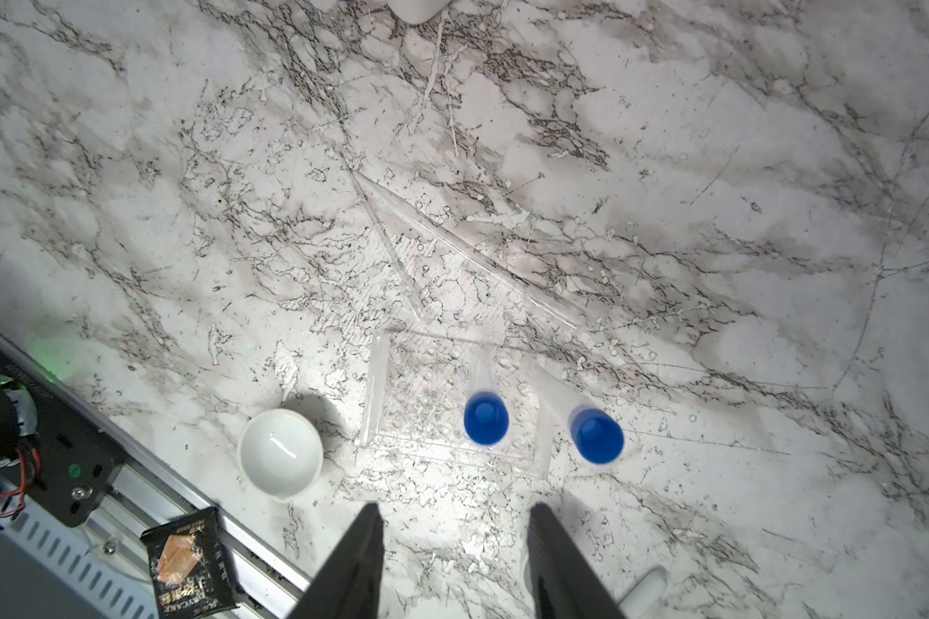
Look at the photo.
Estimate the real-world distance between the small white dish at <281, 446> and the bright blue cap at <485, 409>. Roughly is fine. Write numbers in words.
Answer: Two hundred twenty-eight millimetres
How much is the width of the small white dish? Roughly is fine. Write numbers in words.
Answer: Sixty-four millimetres
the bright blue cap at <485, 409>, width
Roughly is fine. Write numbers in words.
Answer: Fifteen millimetres
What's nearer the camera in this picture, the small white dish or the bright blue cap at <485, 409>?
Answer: The bright blue cap
